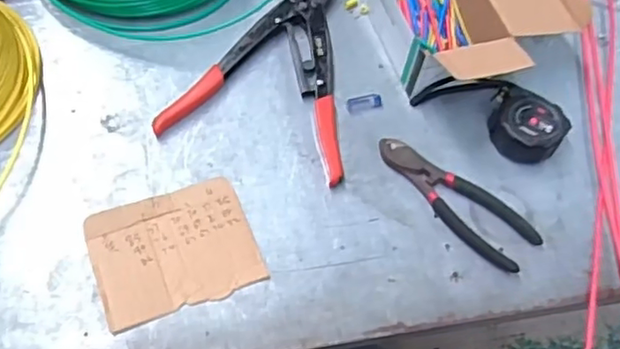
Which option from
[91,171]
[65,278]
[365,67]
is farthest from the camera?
[365,67]

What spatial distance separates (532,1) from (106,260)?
1.478 ft

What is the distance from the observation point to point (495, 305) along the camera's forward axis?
51.5cm

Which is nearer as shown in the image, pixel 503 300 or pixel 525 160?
pixel 503 300

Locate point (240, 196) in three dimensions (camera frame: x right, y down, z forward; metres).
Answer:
(-0.061, 0.019, 0.539)

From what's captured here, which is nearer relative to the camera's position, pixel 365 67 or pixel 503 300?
pixel 503 300

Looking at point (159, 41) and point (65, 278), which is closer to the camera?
point (65, 278)

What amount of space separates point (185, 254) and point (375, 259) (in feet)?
0.53

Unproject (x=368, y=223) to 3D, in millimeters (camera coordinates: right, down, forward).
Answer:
(50, 42, 540)

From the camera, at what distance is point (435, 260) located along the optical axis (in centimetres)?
52.7

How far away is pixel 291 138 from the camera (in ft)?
1.90

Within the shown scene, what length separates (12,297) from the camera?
0.48 meters

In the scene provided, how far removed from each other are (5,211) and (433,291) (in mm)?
368

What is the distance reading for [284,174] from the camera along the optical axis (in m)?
0.56

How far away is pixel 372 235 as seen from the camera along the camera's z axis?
53.3 cm

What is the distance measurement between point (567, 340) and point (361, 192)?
742mm

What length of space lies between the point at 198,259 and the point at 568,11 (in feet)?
1.35

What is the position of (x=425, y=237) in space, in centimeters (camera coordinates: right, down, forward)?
(9.8, 5.4, 53.7)

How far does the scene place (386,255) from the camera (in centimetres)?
52.3

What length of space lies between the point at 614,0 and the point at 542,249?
30.6 cm

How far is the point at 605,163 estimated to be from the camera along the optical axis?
0.58 meters

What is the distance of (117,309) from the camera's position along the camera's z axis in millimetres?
482

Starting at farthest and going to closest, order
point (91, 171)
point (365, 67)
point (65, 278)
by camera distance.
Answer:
point (365, 67), point (91, 171), point (65, 278)
